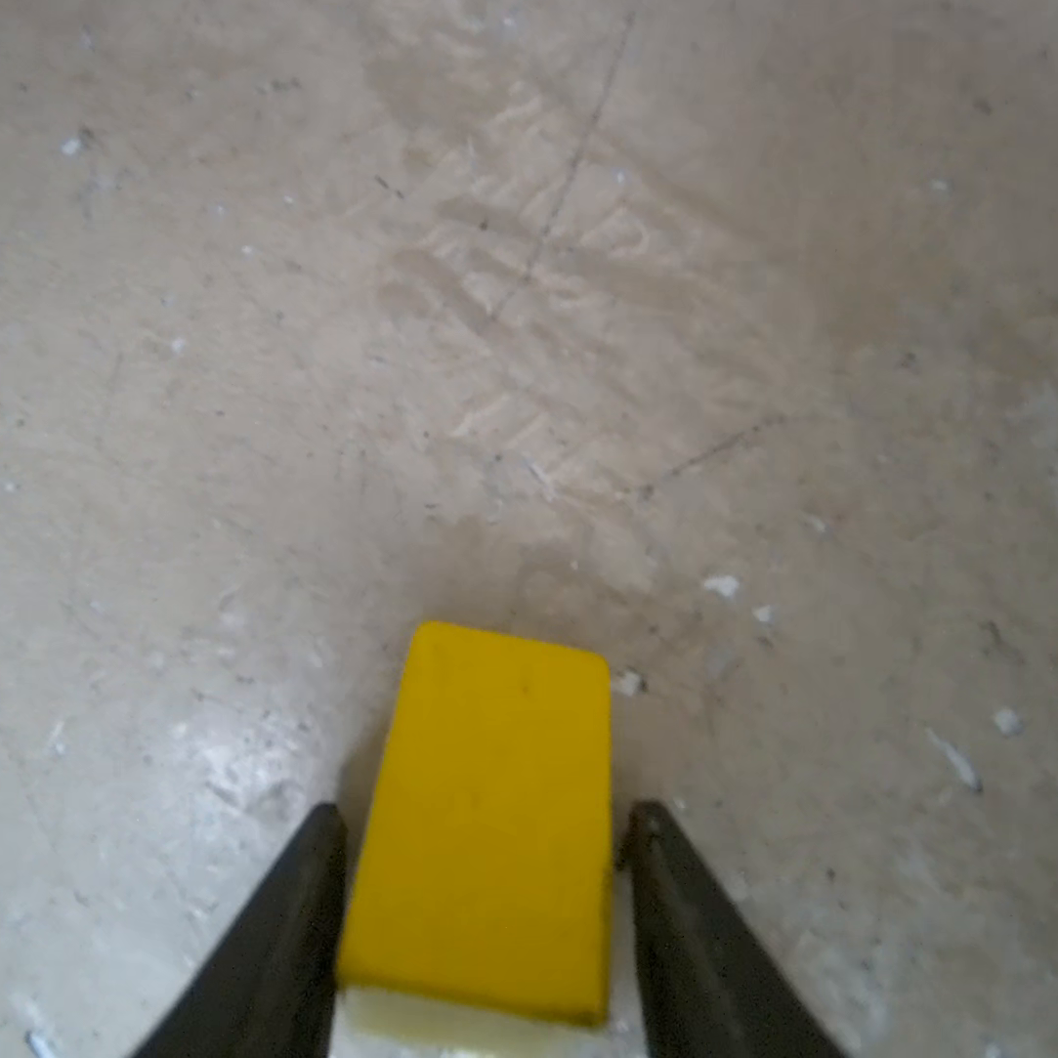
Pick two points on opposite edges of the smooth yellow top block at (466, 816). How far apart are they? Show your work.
Physical size ≈ 2.9 cm
Edge pixels: (375, 801), (610, 841)
Size in the image = sqrt((610 - 375)^2 + (841 - 801)^2) = 238 px
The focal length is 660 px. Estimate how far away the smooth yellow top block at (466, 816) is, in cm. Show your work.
Distance = focal length * physical size / size in the image = 660 * 2.9 / 238 = 8.0 cm
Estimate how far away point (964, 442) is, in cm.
9.8
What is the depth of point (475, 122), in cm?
9.8
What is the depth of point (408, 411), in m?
0.098
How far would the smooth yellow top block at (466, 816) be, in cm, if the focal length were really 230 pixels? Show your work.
Distance = focal length * physical size / size in the image = 230 * 2.9 / 238 = 2.8 cm
